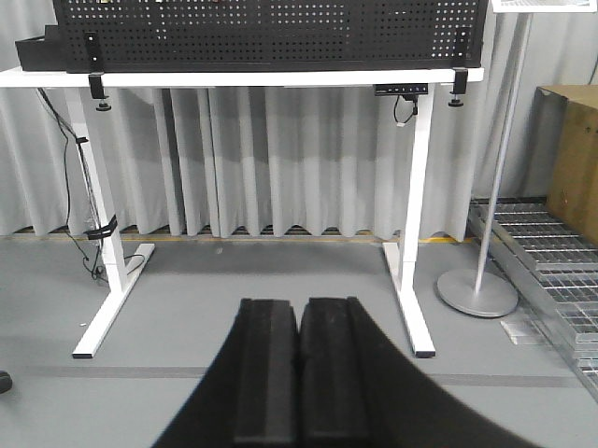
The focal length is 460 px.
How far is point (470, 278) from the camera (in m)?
1.744
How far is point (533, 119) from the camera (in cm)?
200.1
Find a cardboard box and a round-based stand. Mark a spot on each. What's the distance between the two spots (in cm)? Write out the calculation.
Cardboard box: pixel (572, 159), depth ≈ 170.5 cm
Round-based stand: pixel (476, 292), depth ≈ 166.4 cm
Gap across the image ≈ 60.5 cm
Depth gap = 170.5 - 166.4 = 4.1 cm
Straight-line distance = √(gap across the image² + depth gap²) = √(60.5² + 4.1²) = 60.6 cm
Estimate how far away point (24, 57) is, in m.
1.137
